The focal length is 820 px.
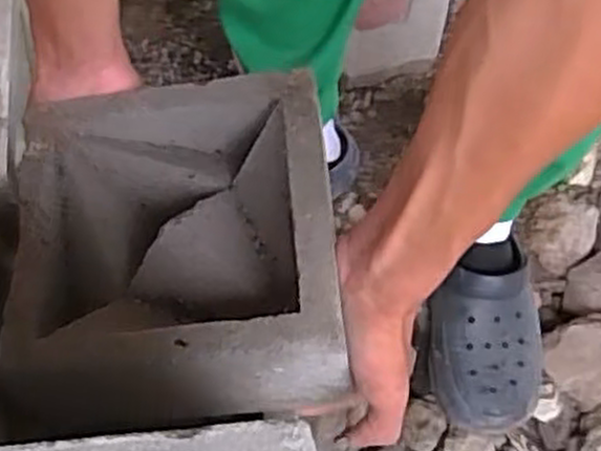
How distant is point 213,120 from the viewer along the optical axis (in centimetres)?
55.1

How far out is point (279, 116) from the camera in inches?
21.08

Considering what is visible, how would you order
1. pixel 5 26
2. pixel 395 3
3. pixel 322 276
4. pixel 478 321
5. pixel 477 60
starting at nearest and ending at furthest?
pixel 477 60 → pixel 322 276 → pixel 5 26 → pixel 478 321 → pixel 395 3

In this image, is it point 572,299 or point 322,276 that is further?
point 572,299

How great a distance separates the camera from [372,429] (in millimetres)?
470

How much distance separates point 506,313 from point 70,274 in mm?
503

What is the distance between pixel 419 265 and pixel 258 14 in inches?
15.97

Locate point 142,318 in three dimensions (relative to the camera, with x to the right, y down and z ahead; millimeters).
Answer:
(-99, 58, 503)

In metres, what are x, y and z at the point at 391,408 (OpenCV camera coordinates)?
(0.051, 0.102, 0.460)

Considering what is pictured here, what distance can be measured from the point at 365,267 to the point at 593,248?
603 mm

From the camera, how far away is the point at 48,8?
0.494 metres

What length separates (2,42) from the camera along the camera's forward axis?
24.23 inches

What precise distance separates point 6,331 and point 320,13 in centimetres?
43.6

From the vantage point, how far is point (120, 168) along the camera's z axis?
54.5 centimetres

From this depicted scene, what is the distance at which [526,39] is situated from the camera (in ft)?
1.074

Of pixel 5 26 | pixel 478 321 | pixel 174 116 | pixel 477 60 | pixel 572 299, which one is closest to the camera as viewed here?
pixel 477 60

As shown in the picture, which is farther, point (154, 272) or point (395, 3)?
point (395, 3)

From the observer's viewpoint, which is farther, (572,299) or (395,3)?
(395,3)

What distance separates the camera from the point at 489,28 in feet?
1.109

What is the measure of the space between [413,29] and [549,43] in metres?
0.750

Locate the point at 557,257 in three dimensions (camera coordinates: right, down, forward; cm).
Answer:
(29.6, 3.7, 96.6)

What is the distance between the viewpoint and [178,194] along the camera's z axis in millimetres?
546

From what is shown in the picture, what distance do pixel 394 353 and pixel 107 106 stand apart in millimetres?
256
